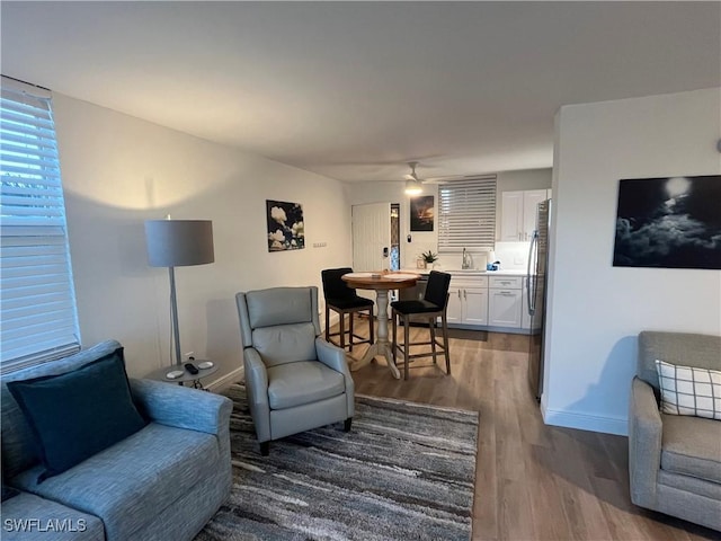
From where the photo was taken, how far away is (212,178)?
3.24 m

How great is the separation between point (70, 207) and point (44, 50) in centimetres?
90

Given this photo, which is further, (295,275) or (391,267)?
(391,267)

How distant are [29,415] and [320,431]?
1725 mm

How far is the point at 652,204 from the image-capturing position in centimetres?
230

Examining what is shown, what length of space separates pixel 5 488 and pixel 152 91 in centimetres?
207

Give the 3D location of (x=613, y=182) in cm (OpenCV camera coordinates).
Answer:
(171, -60, 238)

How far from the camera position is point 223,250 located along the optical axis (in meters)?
3.39

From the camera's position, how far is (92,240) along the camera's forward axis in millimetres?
2277

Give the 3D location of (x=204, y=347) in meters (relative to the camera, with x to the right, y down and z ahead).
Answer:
(-1.42, 0.70, 3.20)

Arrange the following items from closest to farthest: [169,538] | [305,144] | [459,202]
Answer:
1. [169,538]
2. [305,144]
3. [459,202]

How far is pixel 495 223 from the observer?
539 centimetres

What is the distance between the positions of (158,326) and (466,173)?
436 cm

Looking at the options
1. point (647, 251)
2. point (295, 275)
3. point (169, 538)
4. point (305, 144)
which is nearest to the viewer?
point (169, 538)

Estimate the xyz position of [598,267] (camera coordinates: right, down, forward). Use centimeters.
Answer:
(169, -2, 249)

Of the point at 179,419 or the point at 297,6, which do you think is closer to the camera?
the point at 297,6

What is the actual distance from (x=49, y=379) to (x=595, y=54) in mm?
3006

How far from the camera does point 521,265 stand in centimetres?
530

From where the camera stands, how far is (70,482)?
4.78 ft

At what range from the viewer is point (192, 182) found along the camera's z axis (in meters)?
3.03

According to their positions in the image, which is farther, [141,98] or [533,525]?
[141,98]

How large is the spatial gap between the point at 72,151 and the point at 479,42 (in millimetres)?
2387

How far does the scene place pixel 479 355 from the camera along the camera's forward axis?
4.20 meters
